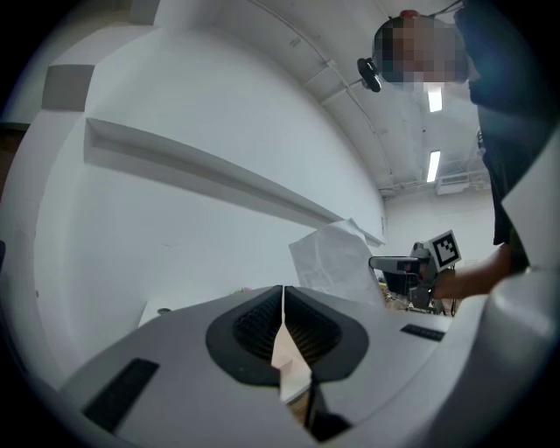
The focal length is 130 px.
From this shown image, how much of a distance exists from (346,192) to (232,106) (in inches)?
57.21

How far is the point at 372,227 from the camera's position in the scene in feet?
7.38

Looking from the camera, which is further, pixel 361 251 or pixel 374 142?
pixel 374 142

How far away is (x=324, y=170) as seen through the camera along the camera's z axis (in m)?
1.19

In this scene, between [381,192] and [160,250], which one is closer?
[160,250]

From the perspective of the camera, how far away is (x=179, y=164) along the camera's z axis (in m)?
0.56

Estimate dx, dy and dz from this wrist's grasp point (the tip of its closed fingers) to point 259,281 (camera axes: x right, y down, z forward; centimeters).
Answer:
(-15.0, 32.4, 69.5)

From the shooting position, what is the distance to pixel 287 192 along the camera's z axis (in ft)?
2.87

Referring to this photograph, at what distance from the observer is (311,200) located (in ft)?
3.21

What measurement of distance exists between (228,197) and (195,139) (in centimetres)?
35.2

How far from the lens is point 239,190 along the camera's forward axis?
2.550 feet

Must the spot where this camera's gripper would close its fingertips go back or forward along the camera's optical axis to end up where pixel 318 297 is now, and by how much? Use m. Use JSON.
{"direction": "back", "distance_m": 0.024}

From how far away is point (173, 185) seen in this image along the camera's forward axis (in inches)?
21.27

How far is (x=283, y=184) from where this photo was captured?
2.622ft

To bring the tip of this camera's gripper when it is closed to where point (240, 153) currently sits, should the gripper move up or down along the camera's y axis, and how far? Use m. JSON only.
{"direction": "up", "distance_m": 0.416}

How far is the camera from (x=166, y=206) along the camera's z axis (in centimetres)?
51.7

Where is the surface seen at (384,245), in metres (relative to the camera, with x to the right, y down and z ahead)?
(3.238, 0.711, 3.512)

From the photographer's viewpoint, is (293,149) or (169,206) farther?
(293,149)

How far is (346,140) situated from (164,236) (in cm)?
263.8

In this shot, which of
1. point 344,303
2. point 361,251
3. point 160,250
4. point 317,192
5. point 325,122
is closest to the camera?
point 344,303

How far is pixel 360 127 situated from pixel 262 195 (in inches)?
87.46

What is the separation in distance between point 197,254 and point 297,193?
0.70m

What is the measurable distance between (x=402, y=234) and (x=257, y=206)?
4552 millimetres

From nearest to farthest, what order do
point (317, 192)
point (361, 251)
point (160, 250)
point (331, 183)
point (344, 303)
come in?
point (344, 303) < point (361, 251) < point (160, 250) < point (317, 192) < point (331, 183)

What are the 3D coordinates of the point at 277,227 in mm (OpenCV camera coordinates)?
(-26, 30, 948)

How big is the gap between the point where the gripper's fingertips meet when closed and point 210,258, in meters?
0.66

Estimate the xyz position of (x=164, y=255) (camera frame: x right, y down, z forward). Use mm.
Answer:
(-551, 152, 491)
